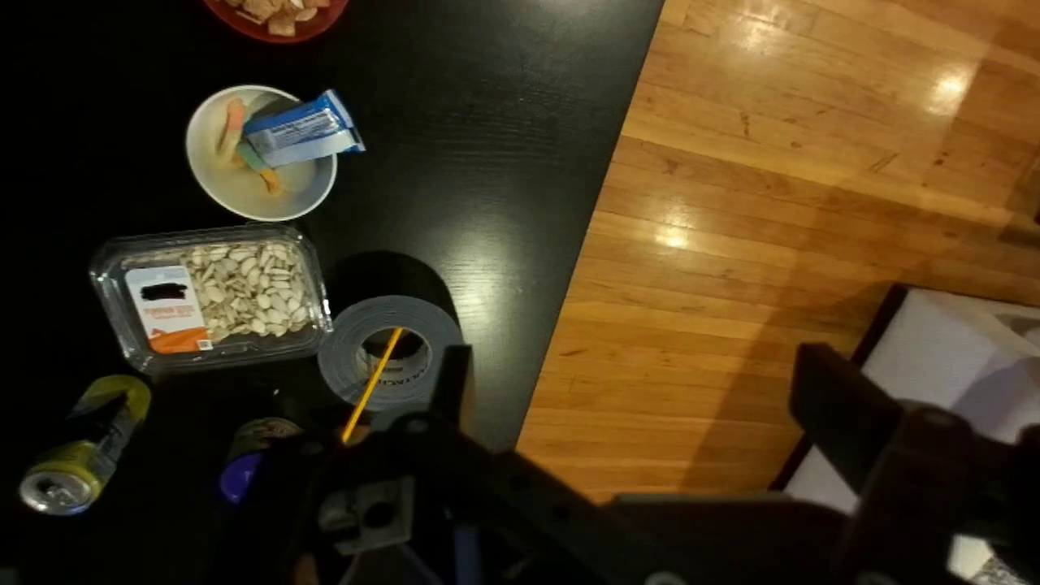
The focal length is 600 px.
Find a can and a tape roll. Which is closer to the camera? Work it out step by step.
Can: pixel (67, 478), depth ≈ 51.8 cm
Tape roll: pixel (387, 289), depth ≈ 64.6 cm
Comparison: 51.8 < 64.6
Closer to the camera: can
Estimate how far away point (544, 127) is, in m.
0.593
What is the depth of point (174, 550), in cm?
77.0
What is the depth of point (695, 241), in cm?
161.1
